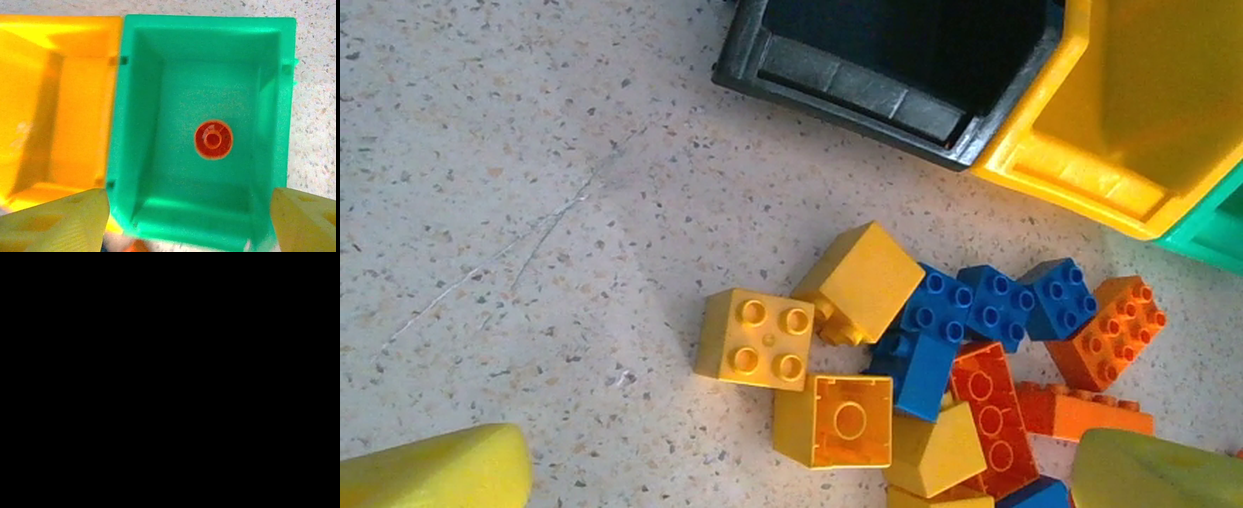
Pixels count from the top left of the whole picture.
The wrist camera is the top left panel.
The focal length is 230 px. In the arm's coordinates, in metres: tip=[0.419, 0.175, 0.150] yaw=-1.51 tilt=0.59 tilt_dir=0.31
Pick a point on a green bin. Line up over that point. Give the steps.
Green bin: at (277, 89)
Going straight down, the gripper lands at: (210, 165)
Gap right in the picture ≈ 0.049 m
Gap up in the picture ≈ 0.056 m
Picture right, in the arm's axes = (cos(yaw), sin(yaw)) = (cos(-1.51), sin(-1.51)) = (0.061, -0.998)
Picture up, in the arm's axes = (-sin(yaw), cos(yaw)) = (0.998, 0.061)
Move = gap right * picture right + gap up * picture up = 0.049 * (0.061, -0.998) + 0.056 * (0.998, 0.061) = (0.059, -0.045) m
New position = tip + move = (0.419, 0.175) + (0.059, -0.045) = (0.478, 0.130) m
Length of the move = sqrt(0.059^2 + (-0.045)^2) = 0.074 m
Lined up before moving (within 0.02 m)? 0.074 >= 0.02, so no
